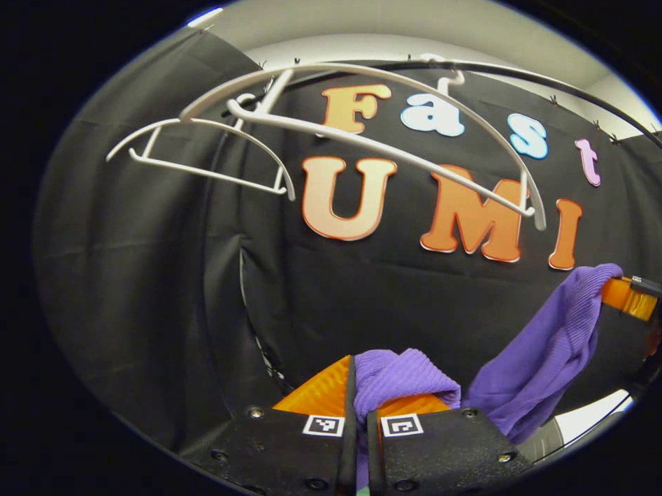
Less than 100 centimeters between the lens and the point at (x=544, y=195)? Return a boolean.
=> true
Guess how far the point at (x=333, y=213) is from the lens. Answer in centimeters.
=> 72.3
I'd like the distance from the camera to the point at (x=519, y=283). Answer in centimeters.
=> 54.6
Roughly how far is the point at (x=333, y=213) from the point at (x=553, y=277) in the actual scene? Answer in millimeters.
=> 865
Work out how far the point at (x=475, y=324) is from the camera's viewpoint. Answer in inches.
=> 23.3
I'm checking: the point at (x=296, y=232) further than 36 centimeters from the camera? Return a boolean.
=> true
